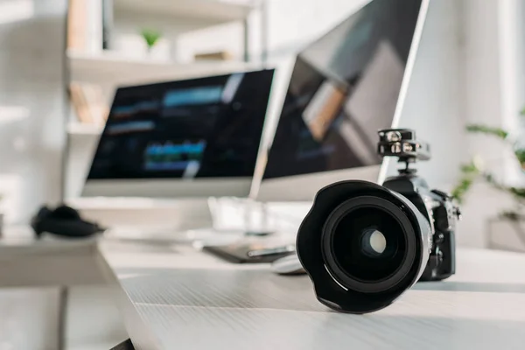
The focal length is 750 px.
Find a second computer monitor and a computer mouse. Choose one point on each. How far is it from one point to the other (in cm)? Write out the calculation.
Second computer monitor: pixel (182, 138), depth ≈ 227.8 cm
Computer mouse: pixel (288, 266), depth ≈ 130.2 cm
Gap across the image ≈ 39.2 cm
Depth gap = 227.8 - 130.2 = 97.6 cm
Total distance = sqrt(gap across the image^2 + depth gap^2) = sqrt(39.2^2 + 97.6^2) = 105.2 cm
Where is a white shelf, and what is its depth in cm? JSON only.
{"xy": [141, 69], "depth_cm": 305.8}
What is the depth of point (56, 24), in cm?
307.2
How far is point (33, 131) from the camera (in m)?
3.01
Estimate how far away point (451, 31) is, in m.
3.89
